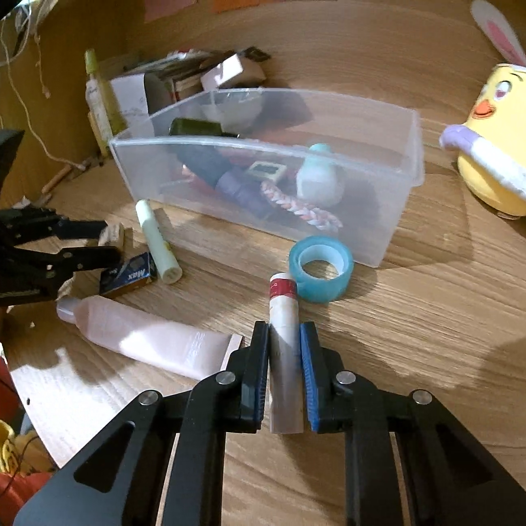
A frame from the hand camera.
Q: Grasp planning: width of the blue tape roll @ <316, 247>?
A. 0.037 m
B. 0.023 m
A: A.
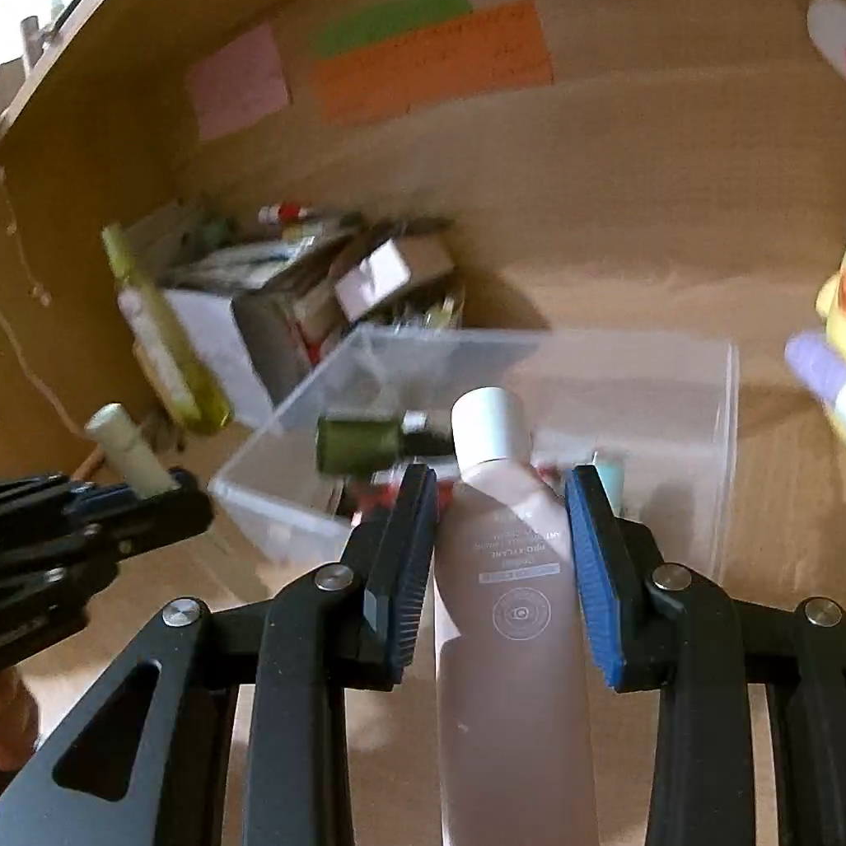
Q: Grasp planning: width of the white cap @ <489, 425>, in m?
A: 0.019 m
